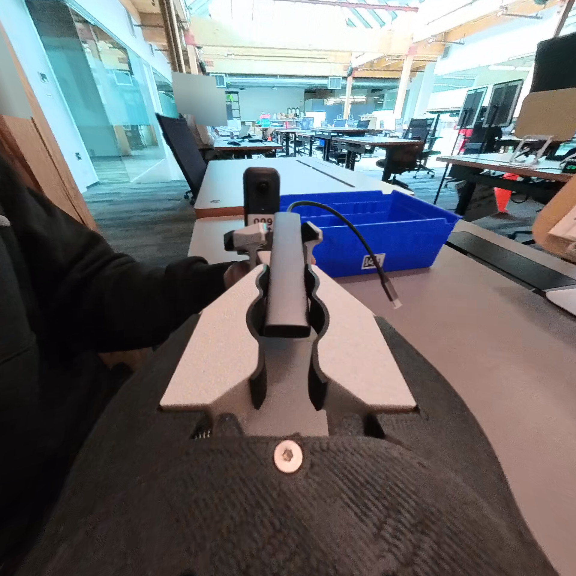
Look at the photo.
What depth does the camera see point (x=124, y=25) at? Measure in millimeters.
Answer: I'd say 4509mm.
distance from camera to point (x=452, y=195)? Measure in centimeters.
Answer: Close to 370.6cm.
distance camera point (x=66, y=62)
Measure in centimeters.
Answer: Depth: 367.5cm.
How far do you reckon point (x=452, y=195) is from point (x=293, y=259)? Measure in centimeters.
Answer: Somewhere around 457.9cm.
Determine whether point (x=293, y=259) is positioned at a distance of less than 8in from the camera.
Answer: Yes.
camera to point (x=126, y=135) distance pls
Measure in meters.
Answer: 4.654m from the camera.
